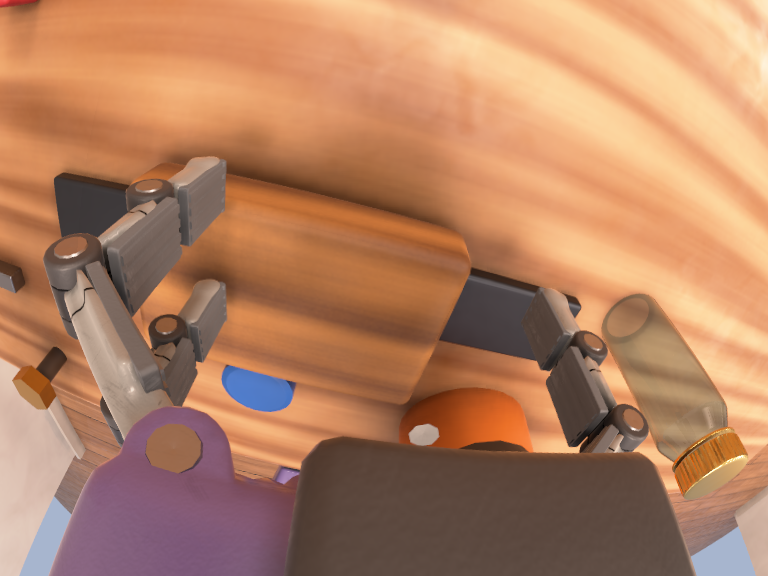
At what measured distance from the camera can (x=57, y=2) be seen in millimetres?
124

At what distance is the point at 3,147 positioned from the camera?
6.73 inches

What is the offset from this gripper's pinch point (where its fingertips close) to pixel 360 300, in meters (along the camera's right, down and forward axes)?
(-0.010, 0.010, 0.019)

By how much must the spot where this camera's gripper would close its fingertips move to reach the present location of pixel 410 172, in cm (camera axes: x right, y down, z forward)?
(1.3, -5.2, 3.3)

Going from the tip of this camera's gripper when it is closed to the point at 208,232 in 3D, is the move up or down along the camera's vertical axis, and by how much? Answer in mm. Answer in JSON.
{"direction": "up", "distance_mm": 19}

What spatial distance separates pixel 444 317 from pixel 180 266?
0.412 ft

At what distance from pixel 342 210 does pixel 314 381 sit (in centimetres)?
9.4

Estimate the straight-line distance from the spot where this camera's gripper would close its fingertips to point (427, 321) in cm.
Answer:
3.7

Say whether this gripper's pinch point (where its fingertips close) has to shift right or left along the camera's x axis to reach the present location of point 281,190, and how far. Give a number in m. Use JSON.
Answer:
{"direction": "left", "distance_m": 0.046}

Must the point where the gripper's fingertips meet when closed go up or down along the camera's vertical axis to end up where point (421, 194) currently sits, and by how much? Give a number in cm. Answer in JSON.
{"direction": "up", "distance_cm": 4.3}

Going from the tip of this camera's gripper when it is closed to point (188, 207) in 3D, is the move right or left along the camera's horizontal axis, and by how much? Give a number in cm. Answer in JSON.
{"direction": "left", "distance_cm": 5.8}

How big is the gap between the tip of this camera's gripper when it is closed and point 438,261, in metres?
0.03

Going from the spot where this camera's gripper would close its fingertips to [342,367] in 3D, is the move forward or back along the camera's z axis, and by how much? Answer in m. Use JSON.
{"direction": "forward", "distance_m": 0.043}

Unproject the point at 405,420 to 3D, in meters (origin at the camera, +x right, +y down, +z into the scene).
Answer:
(0.016, 0.101, 0.286)

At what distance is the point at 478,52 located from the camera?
0.15 metres

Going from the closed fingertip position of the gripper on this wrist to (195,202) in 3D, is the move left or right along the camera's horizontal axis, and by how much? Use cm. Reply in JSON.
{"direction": "left", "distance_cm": 5.8}

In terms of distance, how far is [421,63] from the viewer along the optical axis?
157 millimetres

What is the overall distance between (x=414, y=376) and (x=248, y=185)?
12.5cm

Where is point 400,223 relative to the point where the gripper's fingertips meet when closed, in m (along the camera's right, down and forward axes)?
(0.008, -0.024, 0.019)

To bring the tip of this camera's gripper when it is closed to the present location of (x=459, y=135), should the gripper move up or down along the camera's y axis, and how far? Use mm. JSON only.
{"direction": "up", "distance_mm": 68}
